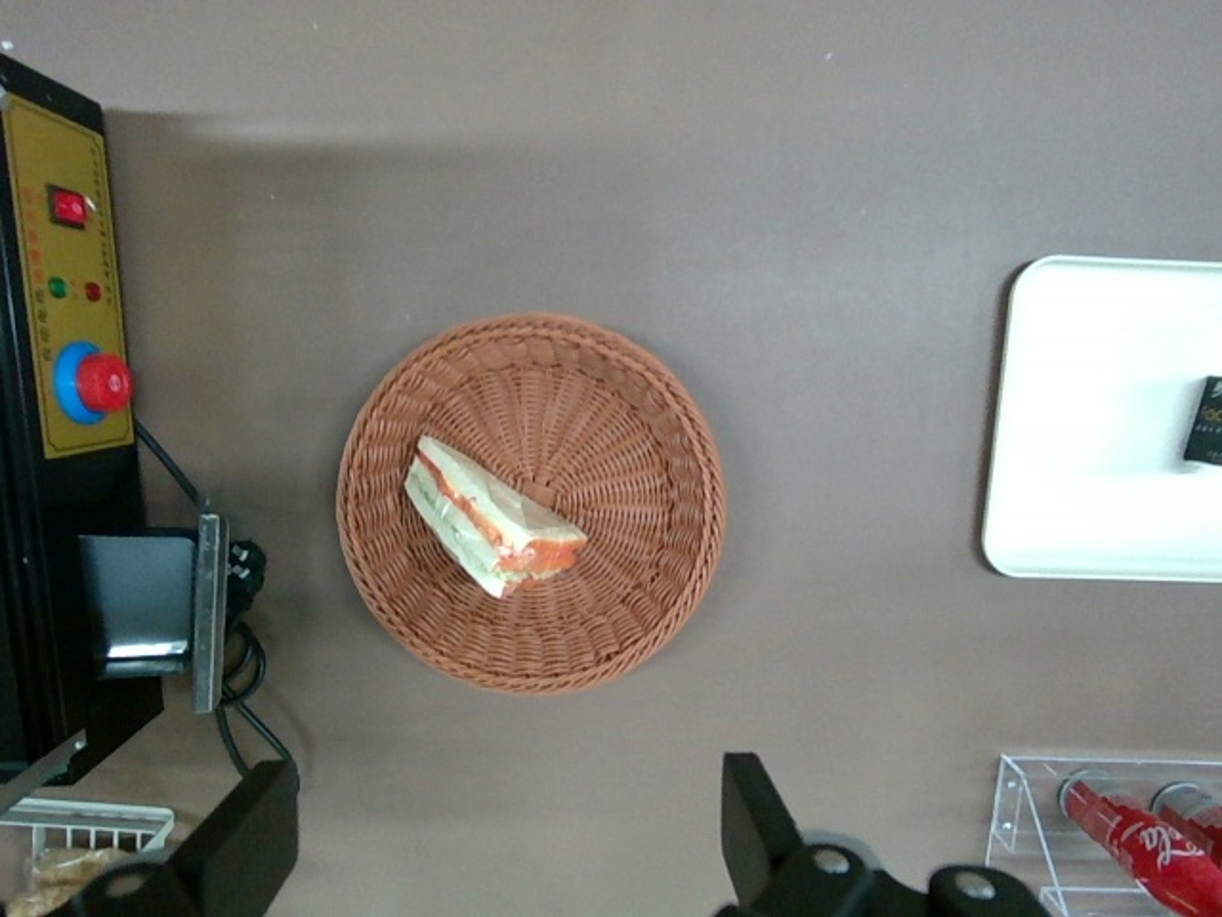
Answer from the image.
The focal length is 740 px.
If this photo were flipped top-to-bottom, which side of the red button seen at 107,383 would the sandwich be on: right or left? right
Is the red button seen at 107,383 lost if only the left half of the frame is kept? no
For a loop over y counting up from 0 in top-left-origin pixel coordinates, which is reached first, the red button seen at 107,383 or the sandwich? the red button
